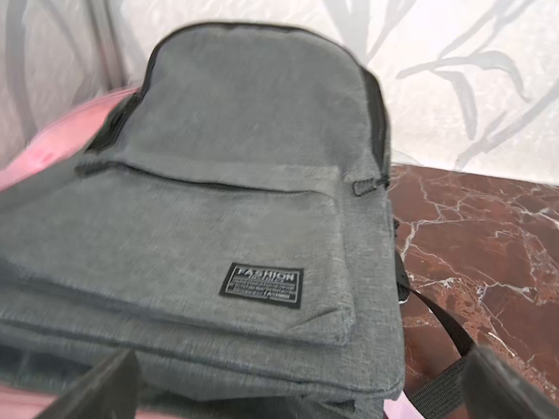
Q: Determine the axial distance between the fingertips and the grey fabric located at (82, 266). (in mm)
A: It's 84 mm.
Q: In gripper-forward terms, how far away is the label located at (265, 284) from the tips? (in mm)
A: 92 mm more.
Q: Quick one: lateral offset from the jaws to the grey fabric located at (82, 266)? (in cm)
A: 12.4 cm left, more or less.
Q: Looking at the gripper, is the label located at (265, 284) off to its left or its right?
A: Left, that's it.
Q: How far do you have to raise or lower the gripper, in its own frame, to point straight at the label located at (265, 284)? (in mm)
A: It's 59 mm down.
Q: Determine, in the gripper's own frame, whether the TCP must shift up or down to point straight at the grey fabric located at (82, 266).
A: Shift down.
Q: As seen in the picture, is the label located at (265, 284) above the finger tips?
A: Yes.
